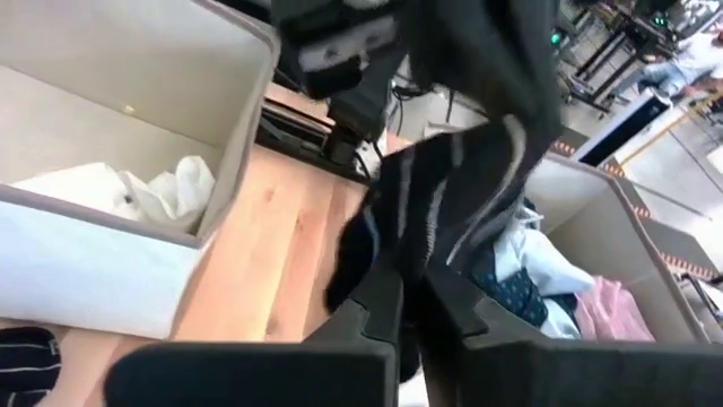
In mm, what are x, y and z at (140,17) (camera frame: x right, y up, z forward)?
(-240, 201, 391)

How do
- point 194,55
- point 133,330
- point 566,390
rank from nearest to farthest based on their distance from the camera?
1. point 566,390
2. point 133,330
3. point 194,55

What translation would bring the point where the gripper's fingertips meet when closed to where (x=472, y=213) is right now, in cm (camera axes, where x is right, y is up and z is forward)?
(2.4, 1.6, 0.8)

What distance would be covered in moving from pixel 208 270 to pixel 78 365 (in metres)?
0.145

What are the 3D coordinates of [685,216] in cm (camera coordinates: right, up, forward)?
(276.2, -10.4, 312.5)

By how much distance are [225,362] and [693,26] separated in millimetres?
4696

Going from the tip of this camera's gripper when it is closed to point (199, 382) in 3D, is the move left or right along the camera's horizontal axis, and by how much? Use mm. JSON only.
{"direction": "left", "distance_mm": 27}

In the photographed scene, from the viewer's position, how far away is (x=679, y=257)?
8.782ft

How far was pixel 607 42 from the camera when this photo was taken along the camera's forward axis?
353.4cm

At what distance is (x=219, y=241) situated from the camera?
463mm

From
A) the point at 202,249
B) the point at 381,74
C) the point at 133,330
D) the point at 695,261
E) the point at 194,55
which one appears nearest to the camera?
the point at 202,249

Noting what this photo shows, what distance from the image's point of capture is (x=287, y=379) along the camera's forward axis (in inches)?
1.38

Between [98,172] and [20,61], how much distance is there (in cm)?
21.2

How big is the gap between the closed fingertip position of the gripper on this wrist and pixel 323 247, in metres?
0.425

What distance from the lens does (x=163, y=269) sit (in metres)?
0.255

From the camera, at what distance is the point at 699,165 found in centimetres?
388.8

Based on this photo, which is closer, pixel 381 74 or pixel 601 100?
pixel 381 74

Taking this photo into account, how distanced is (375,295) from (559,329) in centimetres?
37.4

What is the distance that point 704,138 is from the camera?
13.004 ft

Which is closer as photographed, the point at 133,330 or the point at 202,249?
the point at 202,249

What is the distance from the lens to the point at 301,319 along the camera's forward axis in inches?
17.57

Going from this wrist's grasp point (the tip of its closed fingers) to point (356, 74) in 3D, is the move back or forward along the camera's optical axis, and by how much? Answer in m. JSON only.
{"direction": "forward", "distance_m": 0.088}

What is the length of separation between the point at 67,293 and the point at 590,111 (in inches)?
171.36

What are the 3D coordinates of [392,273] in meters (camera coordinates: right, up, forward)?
(0.007, -0.016, 0.088)

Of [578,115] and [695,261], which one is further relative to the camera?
[578,115]

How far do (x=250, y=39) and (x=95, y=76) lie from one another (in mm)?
200

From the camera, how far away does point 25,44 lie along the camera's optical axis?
16.01 inches
